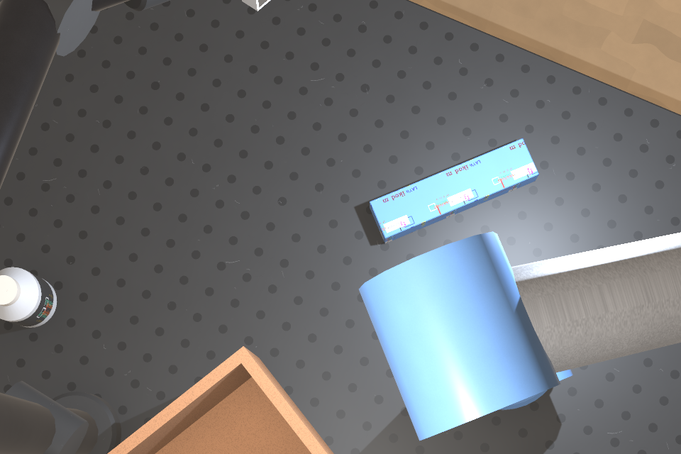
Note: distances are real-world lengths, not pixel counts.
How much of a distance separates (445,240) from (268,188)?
0.20m

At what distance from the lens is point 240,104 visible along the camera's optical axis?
148.5 centimetres

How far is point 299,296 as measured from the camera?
1448 mm

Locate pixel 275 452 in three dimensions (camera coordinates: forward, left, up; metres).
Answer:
(1.418, 0.069, -0.241)

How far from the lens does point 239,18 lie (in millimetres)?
1501

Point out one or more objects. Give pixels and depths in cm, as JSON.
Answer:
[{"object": "bottle", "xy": [25, 298], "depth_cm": 136.3}]

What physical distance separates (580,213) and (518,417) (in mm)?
232

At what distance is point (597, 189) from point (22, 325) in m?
0.64

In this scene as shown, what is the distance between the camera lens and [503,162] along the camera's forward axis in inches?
56.18

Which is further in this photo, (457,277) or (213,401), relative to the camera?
(213,401)

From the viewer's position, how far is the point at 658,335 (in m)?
0.87

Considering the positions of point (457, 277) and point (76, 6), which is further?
point (76, 6)

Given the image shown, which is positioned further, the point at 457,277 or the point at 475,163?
the point at 475,163

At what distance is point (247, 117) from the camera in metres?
1.48

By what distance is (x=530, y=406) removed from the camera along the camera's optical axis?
1422 mm

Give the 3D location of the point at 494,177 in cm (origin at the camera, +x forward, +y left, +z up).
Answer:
(142.5, -16.5, 5.3)

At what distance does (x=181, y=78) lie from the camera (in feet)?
4.89

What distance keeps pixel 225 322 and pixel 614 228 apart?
436mm
